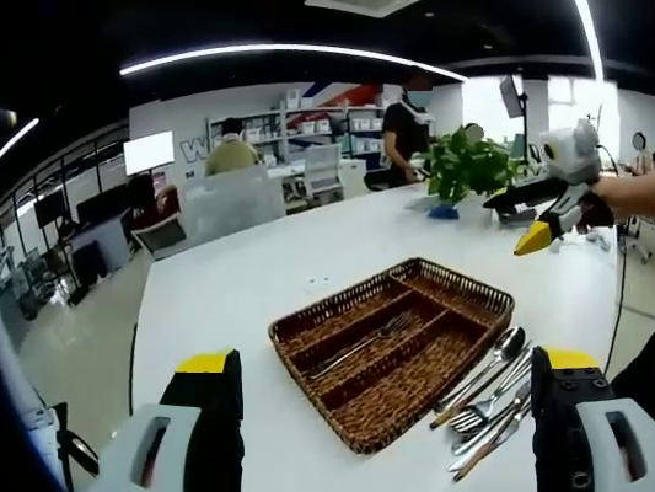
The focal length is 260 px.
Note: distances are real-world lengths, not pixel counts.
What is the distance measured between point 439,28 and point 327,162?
116.51 inches

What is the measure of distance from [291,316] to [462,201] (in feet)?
2.441

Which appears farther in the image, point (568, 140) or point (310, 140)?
point (310, 140)

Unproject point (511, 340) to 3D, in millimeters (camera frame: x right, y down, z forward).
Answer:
(272, 148, 302)

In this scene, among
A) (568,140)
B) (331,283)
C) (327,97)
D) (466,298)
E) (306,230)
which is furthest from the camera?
(327,97)

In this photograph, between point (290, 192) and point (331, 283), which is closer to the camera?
point (331, 283)

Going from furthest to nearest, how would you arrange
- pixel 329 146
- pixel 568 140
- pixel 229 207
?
pixel 329 146 > pixel 229 207 > pixel 568 140

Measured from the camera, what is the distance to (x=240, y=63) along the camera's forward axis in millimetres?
3592

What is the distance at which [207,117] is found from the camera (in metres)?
3.809

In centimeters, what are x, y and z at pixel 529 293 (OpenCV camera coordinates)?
(41.2, 10.3, 41.4)

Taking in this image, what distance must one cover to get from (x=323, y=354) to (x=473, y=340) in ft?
0.769

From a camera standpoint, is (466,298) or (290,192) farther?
(290,192)

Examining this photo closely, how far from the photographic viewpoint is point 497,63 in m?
3.304

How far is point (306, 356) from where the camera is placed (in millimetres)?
356

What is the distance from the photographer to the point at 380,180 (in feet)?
6.165

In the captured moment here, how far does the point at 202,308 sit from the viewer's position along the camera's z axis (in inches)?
22.33

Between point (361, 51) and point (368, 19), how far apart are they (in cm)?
66.9

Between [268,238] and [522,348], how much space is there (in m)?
0.840

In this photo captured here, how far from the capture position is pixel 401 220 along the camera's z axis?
904 millimetres

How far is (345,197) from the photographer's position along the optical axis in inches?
117.69

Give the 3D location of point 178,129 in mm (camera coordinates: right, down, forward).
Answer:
(-2684, -1936, 3655)

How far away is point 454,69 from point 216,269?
5.912 m

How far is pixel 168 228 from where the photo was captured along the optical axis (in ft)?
4.758
